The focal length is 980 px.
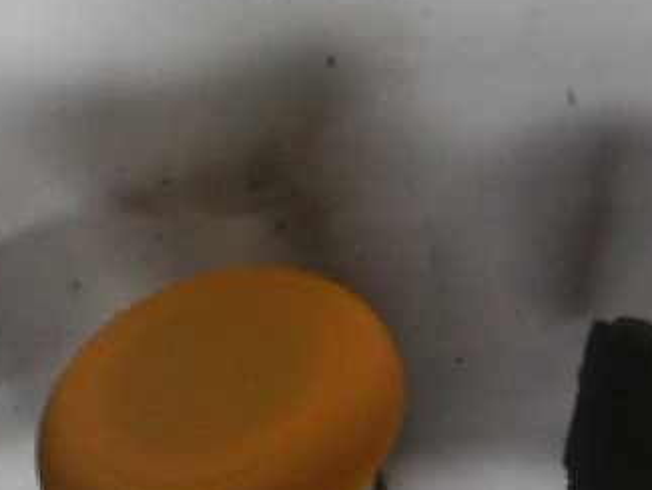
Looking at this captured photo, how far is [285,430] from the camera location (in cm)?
9.2

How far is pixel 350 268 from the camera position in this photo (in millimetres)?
125

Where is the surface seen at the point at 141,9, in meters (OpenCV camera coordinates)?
(-0.021, -0.026, 0.107)

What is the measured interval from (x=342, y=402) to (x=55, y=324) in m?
0.046

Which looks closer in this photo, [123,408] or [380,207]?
[123,408]

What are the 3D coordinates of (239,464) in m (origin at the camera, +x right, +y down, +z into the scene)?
(-0.008, 0.020, 0.090)

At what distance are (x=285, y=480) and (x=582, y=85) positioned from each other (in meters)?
0.059

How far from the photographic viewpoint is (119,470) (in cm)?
9.2

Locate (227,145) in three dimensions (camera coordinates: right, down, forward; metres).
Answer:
(-0.012, -0.012, 0.116)

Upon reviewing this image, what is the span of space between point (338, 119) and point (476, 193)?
0.020 metres

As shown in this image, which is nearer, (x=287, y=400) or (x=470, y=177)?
(x=287, y=400)

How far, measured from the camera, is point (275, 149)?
0.383 ft

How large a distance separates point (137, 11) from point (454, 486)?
0.261 feet

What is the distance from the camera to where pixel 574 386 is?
0.451ft

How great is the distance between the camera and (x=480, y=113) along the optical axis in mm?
117

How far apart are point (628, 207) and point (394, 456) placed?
0.046 metres

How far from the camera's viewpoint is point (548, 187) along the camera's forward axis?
12.3 cm

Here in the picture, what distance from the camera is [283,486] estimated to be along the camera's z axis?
90mm

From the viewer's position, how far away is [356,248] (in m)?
0.124

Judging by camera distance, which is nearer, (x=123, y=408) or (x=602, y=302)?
(x=123, y=408)

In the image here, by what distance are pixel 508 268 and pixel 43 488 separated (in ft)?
0.207
